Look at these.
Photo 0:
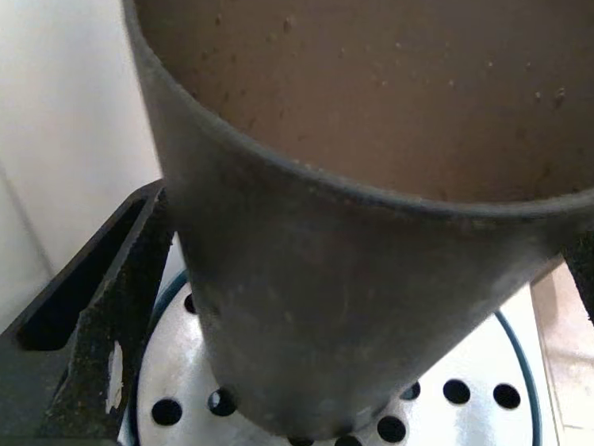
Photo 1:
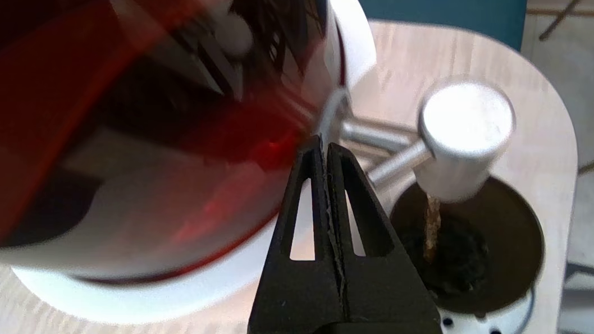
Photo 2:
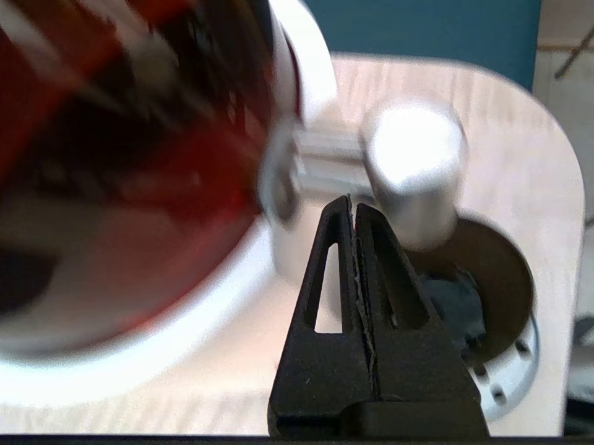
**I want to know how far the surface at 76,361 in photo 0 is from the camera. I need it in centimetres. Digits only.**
7.6

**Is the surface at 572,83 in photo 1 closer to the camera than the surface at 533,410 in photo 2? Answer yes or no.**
No.

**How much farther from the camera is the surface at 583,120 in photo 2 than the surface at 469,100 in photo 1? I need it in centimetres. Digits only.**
92.4

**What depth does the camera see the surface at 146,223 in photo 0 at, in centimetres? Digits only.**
10.7

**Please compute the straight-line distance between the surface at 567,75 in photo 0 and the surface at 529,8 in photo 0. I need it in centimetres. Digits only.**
1.6

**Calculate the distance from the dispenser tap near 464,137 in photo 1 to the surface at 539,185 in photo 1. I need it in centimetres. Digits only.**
30.3

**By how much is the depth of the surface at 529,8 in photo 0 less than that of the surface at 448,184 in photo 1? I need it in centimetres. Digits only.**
2.5

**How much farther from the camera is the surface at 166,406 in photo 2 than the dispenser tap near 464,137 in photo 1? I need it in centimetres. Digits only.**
28.5

